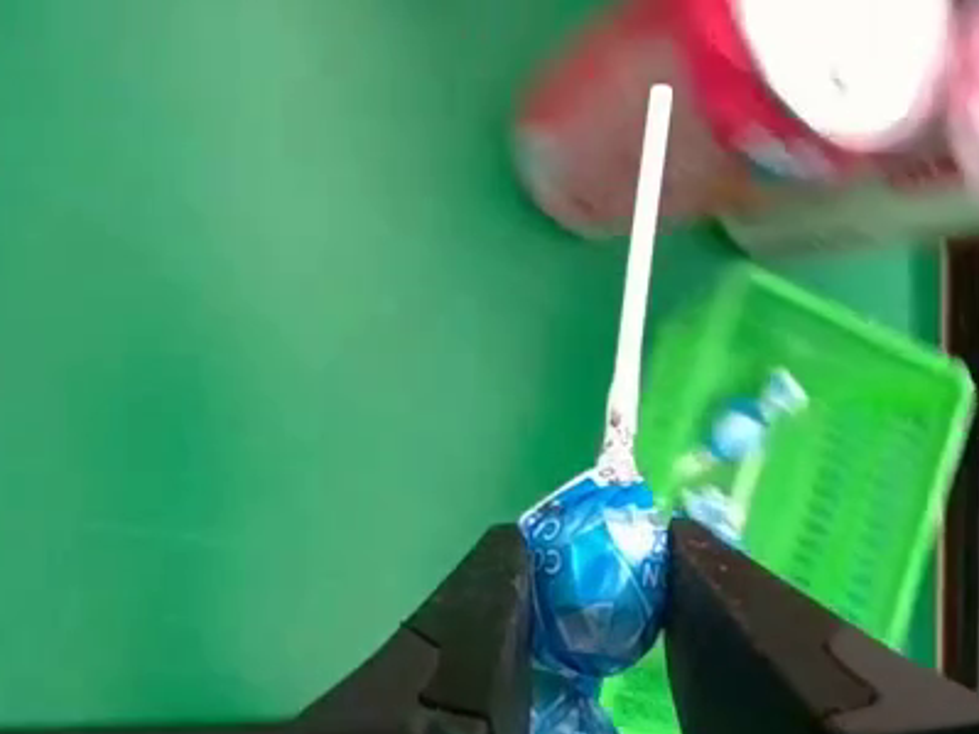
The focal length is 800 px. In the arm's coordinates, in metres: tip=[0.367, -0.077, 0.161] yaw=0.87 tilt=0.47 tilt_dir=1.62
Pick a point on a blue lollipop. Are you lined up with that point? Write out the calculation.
Blue lollipop: pixel (592, 573)
Spot straight below the gripper: (588, 575)
Error right in the picture ≈ -0.005 m
Error up in the picture ≈ 0.003 m
Picture right, in the arm's axes = (cos(yaw), sin(yaw)) = (cos(0.87), sin(0.87)) = (0.645, 0.764)
Picture up, in the arm's axes = (-sin(yaw), cos(yaw)) = (-0.764, 0.645)
Move = error right * picture right + error up * picture up = -0.005 * (0.645, 0.764) + 0.003 * (-0.764, 0.645) = (-0.006, -0.002) m
Goal = tip + move = (0.367, -0.077) + (-0.006, -0.002) = (0.361, -0.079) m
Distance to move = sqrt((-0.006)^2 + (-0.002)^2) = 0.006 m
Lined up (within 0.02 m)? 0.006 < 0.02, so yes
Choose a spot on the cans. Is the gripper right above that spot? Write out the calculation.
Cans: pixel (837, 111)
Spot straight below the gripper: (588, 575)
Error right in the picture ≈ 0.081 m
Error up in the picture ≈ 0.088 m
Picture right, in the arm's axes = (cos(yaw), sin(yaw)) = (cos(0.87), sin(0.87)) = (0.645, 0.764)
Picture up, in the arm's axes = (-sin(yaw), cos(yaw)) = (-0.764, 0.645)
Move = error right * picture right + error up * picture up = 0.081 * (0.645, 0.764) + 0.088 * (-0.764, 0.645) = (-0.015, 0.119) m
Goal = tip + move = (0.367, -0.077) + (-0.015, 0.119) = (0.352, 0.042) m
Distance to move = sqrt((-0.015)^2 + 0.119^2) = 0.120 m
Lined up (within 0.02 m)? 0.120 >= 0.02, so no
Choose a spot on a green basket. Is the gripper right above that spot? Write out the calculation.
Green basket: pixel (808, 492)
Spot straight below the gripper: (588, 575)
Error right in the picture ≈ 0.177 m
Error up in the picture ≈ -0.011 m (as if seen from straight overhead; perspective puts the point's pixel above the landing spot)
Picture right, in the arm's axes = (cos(yaw), sin(yaw)) = (cos(0.87), sin(0.87)) = (0.645, 0.764)
Picture up, in the arm's axes = (-sin(yaw), cos(yaw)) = (-0.764, 0.645)
Move = error right * picture right + error up * picture up = 0.177 * (0.645, 0.764) + (-0.011) * (-0.764, 0.645) = (0.123, 0.128) m
Goal = tip + move = (0.367, -0.077) + (0.123, 0.128) = (0.490, 0.051) m
Distance to move = sqrt(0.123^2 + 0.128^2) = 0.178 m
Lined up (within 0.02 m)? 0.178 >= 0.02, so no
